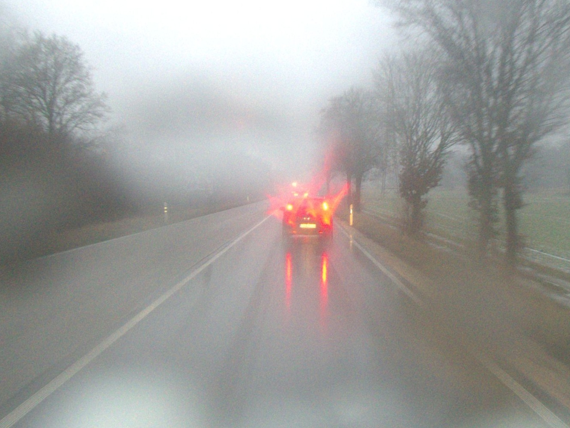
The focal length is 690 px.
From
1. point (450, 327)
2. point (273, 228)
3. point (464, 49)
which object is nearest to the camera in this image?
point (450, 327)

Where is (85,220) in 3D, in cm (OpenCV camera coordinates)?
(-955, 29, 3353)

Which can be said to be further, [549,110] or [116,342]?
[549,110]

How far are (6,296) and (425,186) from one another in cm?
2621

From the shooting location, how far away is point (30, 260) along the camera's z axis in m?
15.1

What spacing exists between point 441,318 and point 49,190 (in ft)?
77.8

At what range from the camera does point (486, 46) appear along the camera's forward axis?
19.8 meters

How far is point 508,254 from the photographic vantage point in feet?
66.7

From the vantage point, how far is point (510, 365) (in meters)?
6.40

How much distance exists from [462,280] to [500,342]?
5230 millimetres

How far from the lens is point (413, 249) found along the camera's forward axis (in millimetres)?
19430

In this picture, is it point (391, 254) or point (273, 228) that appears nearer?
point (391, 254)

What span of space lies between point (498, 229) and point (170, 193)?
17.4 meters

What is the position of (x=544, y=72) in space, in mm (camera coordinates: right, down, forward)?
(6520, -3371, 17028)

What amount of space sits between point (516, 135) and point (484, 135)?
2.84 m

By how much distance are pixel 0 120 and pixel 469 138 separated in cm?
1918

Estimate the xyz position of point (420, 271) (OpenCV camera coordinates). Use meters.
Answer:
(2.76, 1.12, 14.08)

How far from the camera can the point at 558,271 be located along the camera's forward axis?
1170 inches

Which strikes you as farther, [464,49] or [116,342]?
[464,49]

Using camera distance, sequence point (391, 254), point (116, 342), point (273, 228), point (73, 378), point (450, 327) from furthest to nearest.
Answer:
point (273, 228) → point (391, 254) → point (450, 327) → point (116, 342) → point (73, 378)

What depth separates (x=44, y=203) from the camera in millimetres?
29018

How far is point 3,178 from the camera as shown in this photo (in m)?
23.3

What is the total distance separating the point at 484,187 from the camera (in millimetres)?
22562
